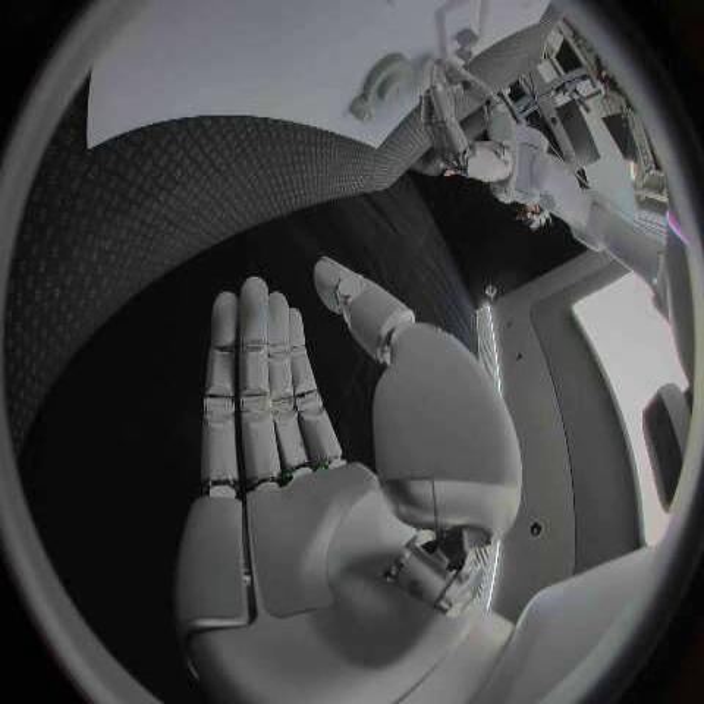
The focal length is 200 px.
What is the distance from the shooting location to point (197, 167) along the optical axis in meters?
0.098

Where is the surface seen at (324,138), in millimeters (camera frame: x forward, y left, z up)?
(189, 29, 208)

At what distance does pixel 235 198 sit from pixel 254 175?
0.028m

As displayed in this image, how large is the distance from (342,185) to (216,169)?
29.2 cm

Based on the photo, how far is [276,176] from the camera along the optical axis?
18.7 cm

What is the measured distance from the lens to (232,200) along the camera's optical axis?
16.1cm

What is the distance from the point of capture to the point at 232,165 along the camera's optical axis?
0.126 meters

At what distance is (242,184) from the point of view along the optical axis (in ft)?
0.508

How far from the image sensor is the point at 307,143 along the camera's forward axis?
175 mm

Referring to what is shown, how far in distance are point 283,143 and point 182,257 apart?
0.458 ft

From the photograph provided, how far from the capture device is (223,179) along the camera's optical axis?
13.0 cm

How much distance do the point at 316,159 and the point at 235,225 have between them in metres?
0.126

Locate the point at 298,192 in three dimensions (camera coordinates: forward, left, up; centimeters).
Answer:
(25.5, 7.5, 18.8)

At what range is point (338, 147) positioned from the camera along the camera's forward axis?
0.734 ft

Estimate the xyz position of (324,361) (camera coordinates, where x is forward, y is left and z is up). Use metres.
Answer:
(0.606, 0.074, -0.030)

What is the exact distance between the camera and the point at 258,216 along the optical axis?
0.727 ft
